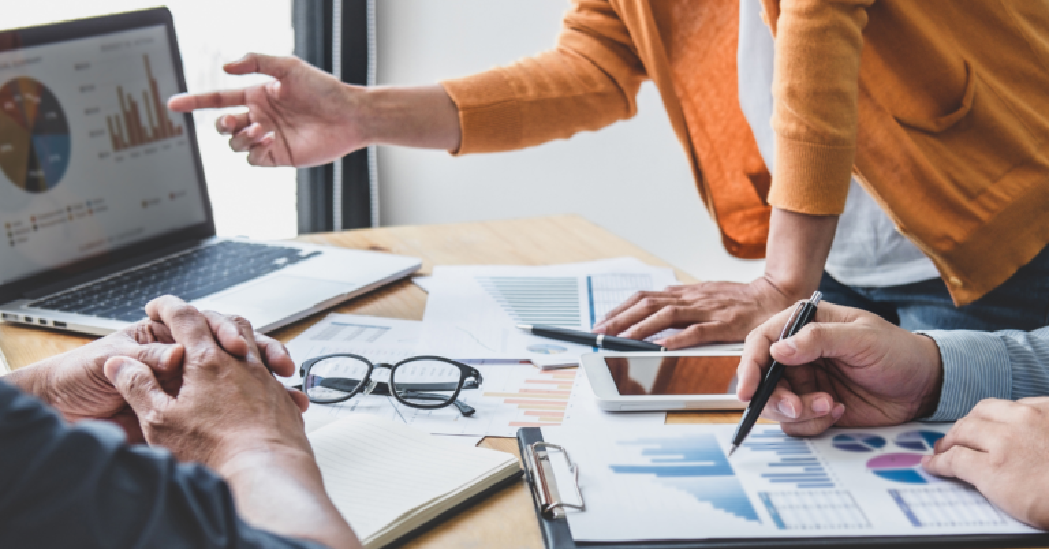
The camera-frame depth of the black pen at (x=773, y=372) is 0.75 meters.
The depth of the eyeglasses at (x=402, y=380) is 0.85 meters.
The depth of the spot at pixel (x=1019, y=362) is 0.81 meters.
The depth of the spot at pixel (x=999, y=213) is 0.95 meters.
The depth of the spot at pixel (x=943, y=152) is 0.96 meters.
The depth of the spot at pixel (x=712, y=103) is 1.18 meters.
